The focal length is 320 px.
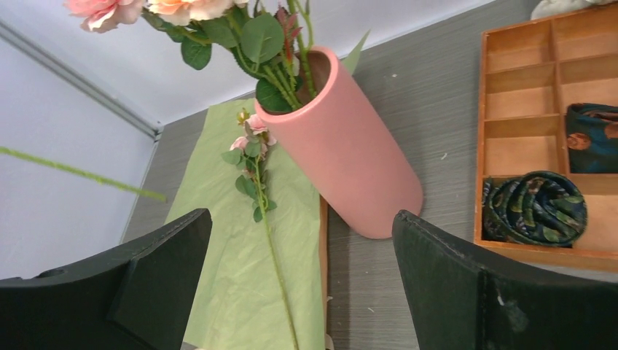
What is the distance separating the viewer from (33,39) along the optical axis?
751 mm

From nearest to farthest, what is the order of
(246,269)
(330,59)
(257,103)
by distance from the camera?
(330,59), (257,103), (246,269)

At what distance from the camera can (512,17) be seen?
532 mm

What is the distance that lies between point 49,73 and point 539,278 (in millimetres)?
1055

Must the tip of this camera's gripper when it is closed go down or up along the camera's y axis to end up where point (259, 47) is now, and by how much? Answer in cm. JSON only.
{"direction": "up", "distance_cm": 11.9}

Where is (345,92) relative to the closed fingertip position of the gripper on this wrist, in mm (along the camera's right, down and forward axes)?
(37, -92, 120)

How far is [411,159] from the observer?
49.7 cm

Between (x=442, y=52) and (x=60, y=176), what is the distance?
916mm

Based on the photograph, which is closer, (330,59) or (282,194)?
(330,59)

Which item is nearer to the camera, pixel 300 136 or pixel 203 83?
pixel 300 136

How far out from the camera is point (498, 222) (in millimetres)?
333

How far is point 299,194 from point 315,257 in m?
0.12

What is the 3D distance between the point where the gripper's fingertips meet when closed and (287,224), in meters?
0.41

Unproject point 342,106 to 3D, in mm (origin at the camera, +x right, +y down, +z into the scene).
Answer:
(32, -62, 269)

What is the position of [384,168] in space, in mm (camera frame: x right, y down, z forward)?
(86, -12, 342)

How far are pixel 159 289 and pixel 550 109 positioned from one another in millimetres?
517

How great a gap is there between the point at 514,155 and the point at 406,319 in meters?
0.26

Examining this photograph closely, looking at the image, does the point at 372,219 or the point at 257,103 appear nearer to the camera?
the point at 257,103

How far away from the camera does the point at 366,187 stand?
0.35 meters

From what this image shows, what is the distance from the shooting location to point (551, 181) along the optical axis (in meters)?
0.32

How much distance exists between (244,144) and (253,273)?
0.847ft

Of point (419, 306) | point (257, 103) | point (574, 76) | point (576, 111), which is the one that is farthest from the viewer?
point (574, 76)

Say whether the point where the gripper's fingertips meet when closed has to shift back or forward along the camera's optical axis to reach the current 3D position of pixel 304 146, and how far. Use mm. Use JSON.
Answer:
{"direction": "forward", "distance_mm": 142}

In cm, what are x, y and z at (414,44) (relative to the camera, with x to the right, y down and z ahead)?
(21.4, -26.3, 61.3)

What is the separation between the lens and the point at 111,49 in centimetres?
76.8

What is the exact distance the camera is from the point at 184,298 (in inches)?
4.66

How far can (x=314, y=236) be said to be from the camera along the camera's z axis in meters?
0.51
